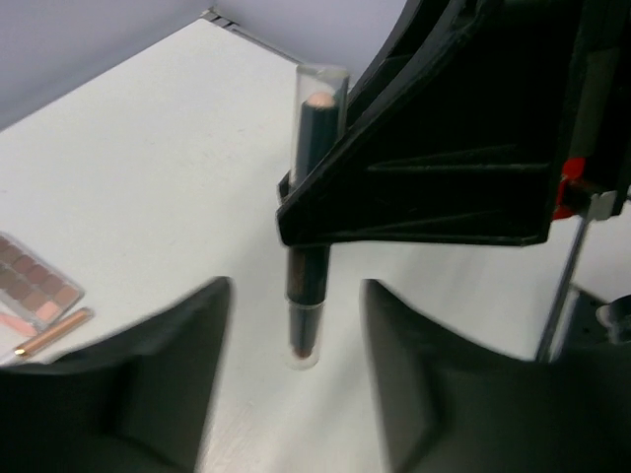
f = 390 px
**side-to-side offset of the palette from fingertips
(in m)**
0.276 metres left

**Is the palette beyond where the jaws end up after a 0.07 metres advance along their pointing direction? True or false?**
true

